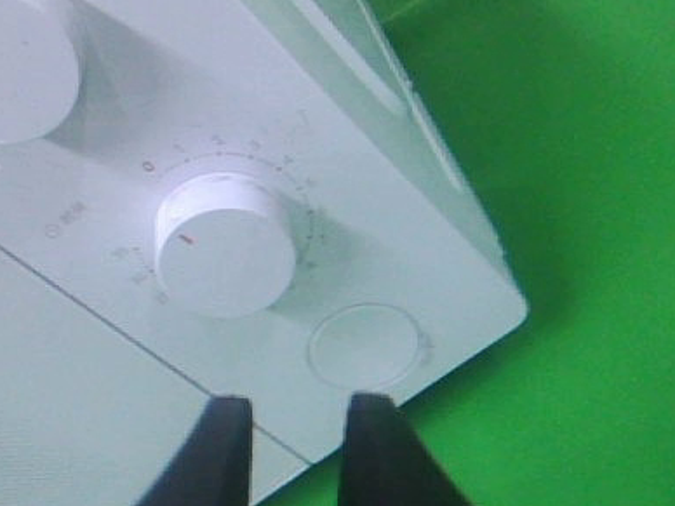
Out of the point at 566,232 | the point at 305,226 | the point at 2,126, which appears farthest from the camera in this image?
the point at 566,232

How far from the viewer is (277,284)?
0.746ft

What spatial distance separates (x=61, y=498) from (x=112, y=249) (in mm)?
99

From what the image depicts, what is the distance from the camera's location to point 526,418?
10.37 inches

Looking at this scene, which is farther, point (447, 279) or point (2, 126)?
point (447, 279)

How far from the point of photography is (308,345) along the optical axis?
25.8 cm

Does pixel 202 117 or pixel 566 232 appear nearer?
pixel 202 117

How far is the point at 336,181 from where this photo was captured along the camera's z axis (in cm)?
23.0

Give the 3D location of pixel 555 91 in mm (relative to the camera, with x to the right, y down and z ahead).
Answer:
(88, -66, 358)

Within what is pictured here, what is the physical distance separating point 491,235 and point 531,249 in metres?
0.02

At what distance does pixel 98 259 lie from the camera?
0.23 metres

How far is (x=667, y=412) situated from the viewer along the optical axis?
0.774ft

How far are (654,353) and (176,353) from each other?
13.6cm

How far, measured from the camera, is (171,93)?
210 millimetres

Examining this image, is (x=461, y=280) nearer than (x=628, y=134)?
Yes

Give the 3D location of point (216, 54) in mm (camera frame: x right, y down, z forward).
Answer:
(-29, -48, 206)

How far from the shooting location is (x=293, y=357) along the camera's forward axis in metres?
0.26

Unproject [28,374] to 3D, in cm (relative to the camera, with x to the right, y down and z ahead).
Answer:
(-9.1, 3.6, 25.3)

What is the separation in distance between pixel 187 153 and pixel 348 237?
51 millimetres

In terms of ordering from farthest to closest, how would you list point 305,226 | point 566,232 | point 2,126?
1. point 566,232
2. point 305,226
3. point 2,126

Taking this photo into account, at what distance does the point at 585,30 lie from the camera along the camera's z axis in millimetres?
372

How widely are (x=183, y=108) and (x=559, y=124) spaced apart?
180mm
